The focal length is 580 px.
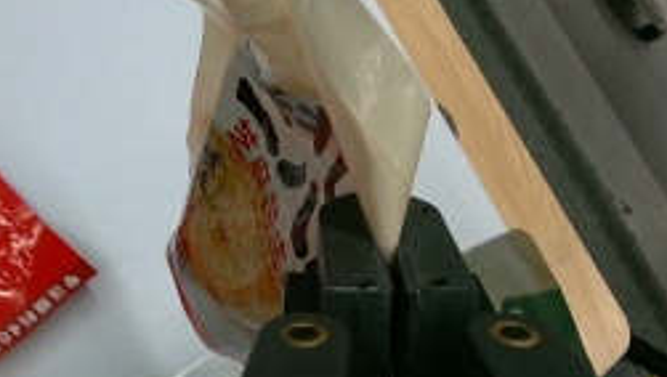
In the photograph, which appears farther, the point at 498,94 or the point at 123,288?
the point at 498,94

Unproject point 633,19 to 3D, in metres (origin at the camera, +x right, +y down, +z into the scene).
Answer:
(0.905, -0.508, 1.761)

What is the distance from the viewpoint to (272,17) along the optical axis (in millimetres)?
93

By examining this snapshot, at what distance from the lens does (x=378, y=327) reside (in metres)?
0.079

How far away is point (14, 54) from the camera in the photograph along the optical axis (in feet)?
1.121

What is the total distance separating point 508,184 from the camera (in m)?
0.502

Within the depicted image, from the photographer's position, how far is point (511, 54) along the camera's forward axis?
1.487 metres

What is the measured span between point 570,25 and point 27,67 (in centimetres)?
157.9

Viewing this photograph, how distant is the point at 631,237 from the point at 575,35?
0.578 m

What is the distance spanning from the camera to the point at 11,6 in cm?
35.1

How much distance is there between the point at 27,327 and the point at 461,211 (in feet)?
0.995

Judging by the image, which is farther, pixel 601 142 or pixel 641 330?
pixel 601 142

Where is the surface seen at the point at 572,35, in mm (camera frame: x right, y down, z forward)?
(660, -421, 1612)

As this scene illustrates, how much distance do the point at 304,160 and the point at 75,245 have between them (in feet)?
0.825

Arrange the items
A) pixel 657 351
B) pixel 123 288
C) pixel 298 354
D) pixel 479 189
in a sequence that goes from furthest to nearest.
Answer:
pixel 657 351, pixel 479 189, pixel 123 288, pixel 298 354

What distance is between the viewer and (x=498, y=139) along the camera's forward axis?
515 mm

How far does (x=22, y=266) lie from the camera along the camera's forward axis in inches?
11.58

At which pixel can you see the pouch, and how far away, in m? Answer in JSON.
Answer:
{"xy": [293, 157], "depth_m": 0.116}
